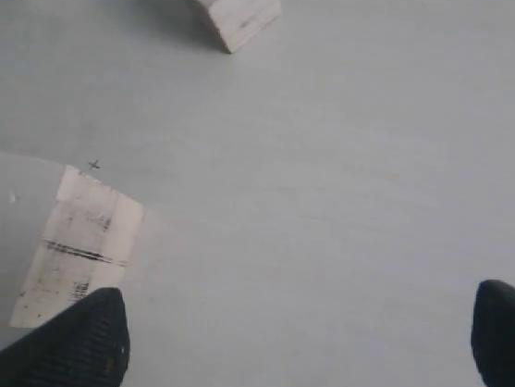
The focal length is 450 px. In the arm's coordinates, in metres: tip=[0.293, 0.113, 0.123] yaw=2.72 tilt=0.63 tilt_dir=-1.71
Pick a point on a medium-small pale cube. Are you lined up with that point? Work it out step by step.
Medium-small pale cube: at (237, 11)
Spot straight below the gripper: (342, 311)
Error right in the picture: about -0.066 m
Error up in the picture: about 0.189 m
Picture right, in the arm's axes = (cos(yaw), sin(yaw)) = (cos(2.72), sin(2.72)) = (-0.912, 0.409)
Picture up, in the arm's axes = (-sin(yaw), cos(yaw)) = (-0.409, -0.912)
Move = error right * picture right + error up * picture up = -0.066 * (-0.912, 0.409) + 0.189 * (-0.409, -0.912) = (-0.017, -0.199) m
New position = tip + move = (0.293, 0.113) + (-0.017, -0.199) = (0.276, -0.086) m
Distance to move = sqrt((-0.017)^2 + (-0.199)^2) = 0.200 m
Lined up (within 0.02 m)? 0.200 >= 0.02, so no
